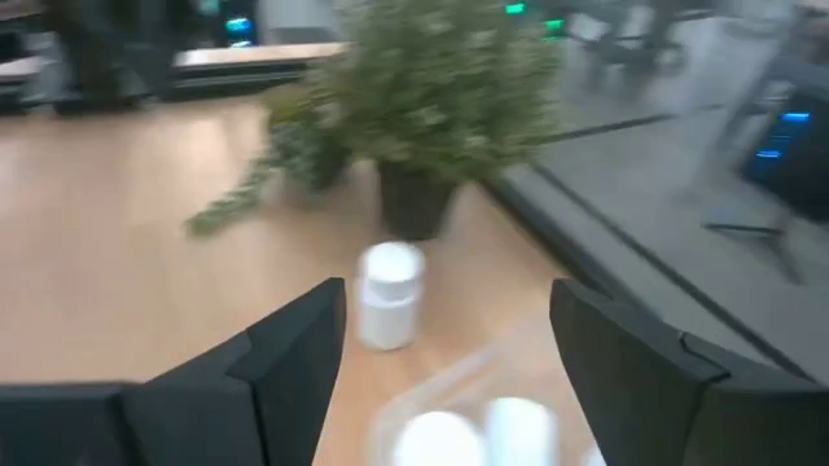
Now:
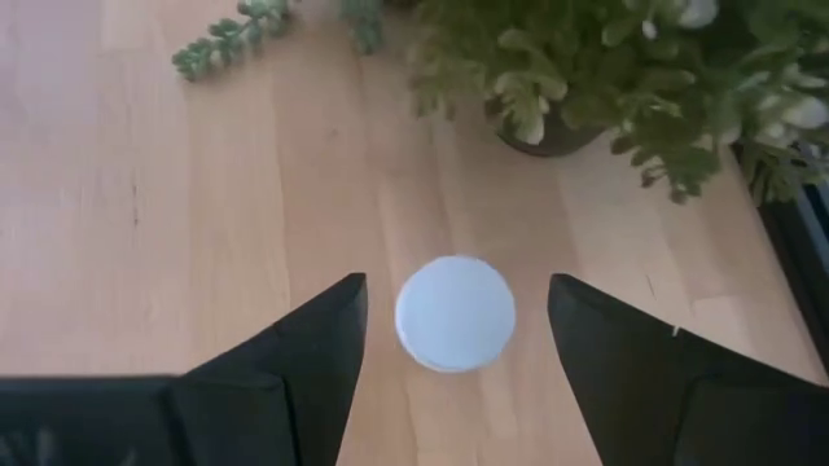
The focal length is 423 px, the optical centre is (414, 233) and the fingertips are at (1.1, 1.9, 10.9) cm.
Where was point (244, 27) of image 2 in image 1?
[230, 203]
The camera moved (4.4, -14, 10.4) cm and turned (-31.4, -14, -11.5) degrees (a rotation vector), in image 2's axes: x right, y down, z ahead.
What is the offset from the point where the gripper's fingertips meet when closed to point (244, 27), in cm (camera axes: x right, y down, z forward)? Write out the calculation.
Same point in image 1: (230, 203)
Lens distortion: small
Corrected for the turn = (230, 203) rotated by (31.4, 14, 11.5) degrees = (353, -89)
Parallax in y = -89 - 27 = -116 px
Pixels from centre = -89 - 233 = -322 px
Depth = (focal length * move down - pixels from centre * move ahead) / parallax = (423 * (-14) - (-322) * 10.4) / (-116) = (-5922 - (-3348.8)) / (-116) = -2573.2 / (-116) = 22.2 cm
Right of the camera = (x - centre x) * depth / focal length = (244 - 414) * 22.2 / 423 = -8.9 cm
Down from the camera = (y - centre y) * depth / focal length = (27 - 233) * 22.2 / 423 = -10.8 cm
Offset = (right, down, depth) - fingertips = (-8.9, -10.8, 22.2) - (1.1, 1.9, 10.9) = (-10.0, -12.7, 11.3) cm
If I closed now, would that point be between the fingertips? no
